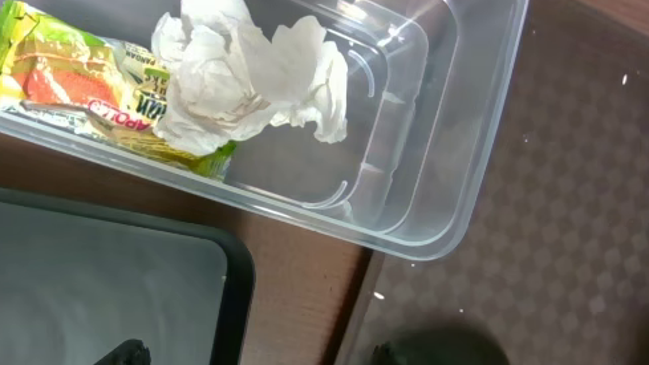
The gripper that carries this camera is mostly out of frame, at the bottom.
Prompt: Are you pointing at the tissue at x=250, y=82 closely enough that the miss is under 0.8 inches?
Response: Nope.

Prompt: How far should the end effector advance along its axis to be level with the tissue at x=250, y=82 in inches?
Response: 5.1 inches.

